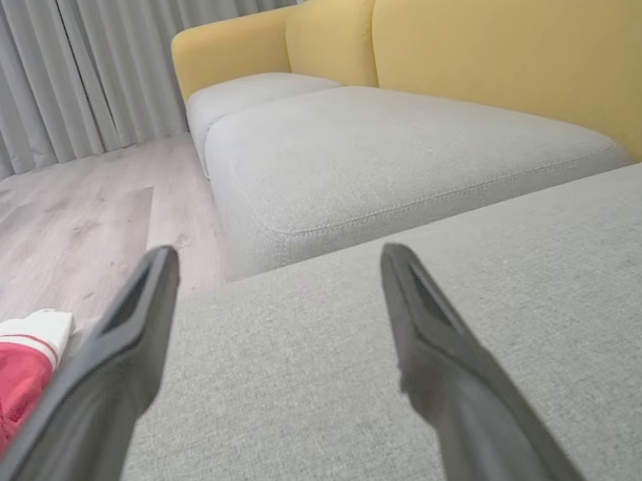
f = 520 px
depth of point [170, 216] = 1.86 metres.
depth reading for point [595, 357] = 0.28 metres.
point [561, 395] distance to camera = 0.26 metres.
foreground pick, point [345, 246] vs point [551, 297] = Point [551, 297].
depth to point [628, 24] = 0.75 metres.
point [495, 145] depth estimate = 0.75 metres.
